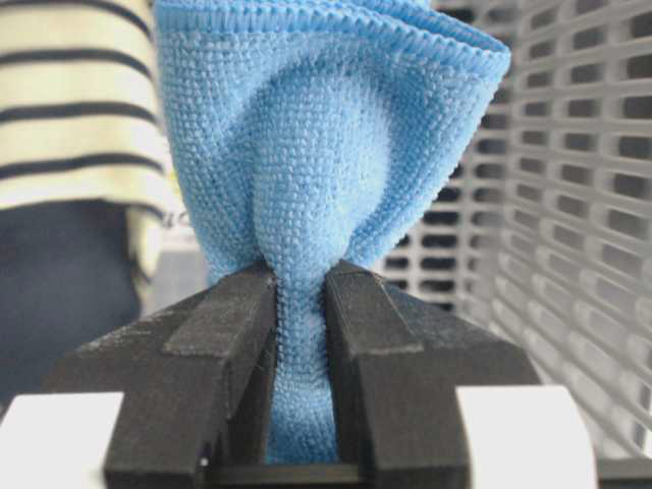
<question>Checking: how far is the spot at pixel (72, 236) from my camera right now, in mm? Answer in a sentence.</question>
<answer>The z-distance from the camera to the spot at pixel (72, 236) is 287 millimeters.</answer>
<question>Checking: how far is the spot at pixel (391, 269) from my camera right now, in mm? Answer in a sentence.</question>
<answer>The z-distance from the camera to the spot at pixel (391, 269) is 391 millimeters.</answer>
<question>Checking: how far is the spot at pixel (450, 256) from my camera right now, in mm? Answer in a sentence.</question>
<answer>The z-distance from the camera to the spot at pixel (450, 256) is 391 millimeters.</answer>
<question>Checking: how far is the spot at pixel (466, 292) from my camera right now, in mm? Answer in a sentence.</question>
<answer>The z-distance from the camera to the spot at pixel (466, 292) is 392 millimeters.</answer>
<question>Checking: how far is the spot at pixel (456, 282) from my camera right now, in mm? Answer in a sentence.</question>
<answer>The z-distance from the camera to the spot at pixel (456, 282) is 394 millimeters.</answer>
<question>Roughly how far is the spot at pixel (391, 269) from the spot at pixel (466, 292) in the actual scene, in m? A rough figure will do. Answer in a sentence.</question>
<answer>The spot at pixel (466, 292) lies at a distance from the spot at pixel (391, 269) of about 0.05 meters.</answer>
